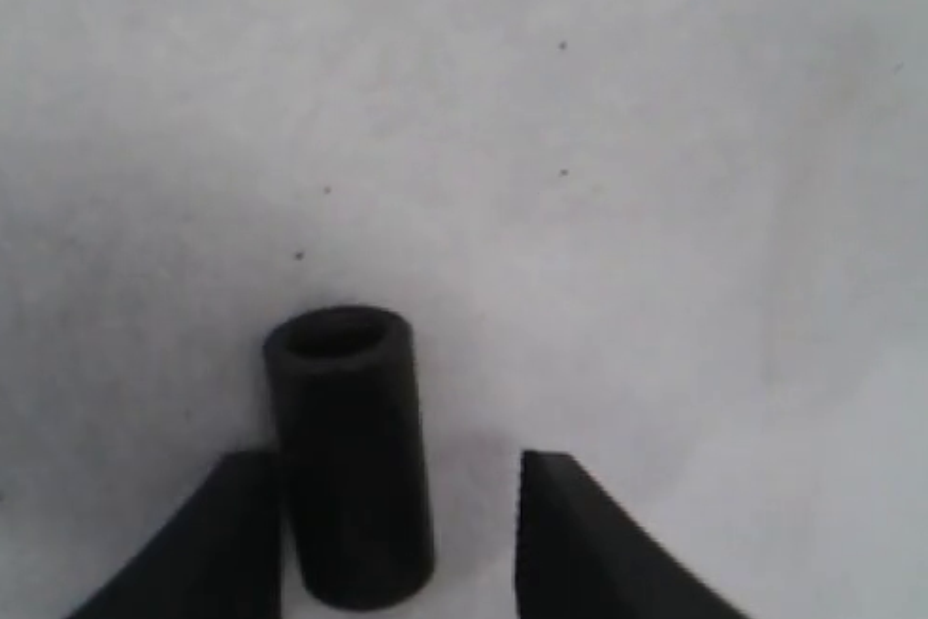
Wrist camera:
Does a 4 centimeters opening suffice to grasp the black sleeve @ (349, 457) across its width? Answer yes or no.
yes

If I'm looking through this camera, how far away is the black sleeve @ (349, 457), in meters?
Depth: 0.108 meters.

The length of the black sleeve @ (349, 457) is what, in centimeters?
3.8 centimeters, roughly.

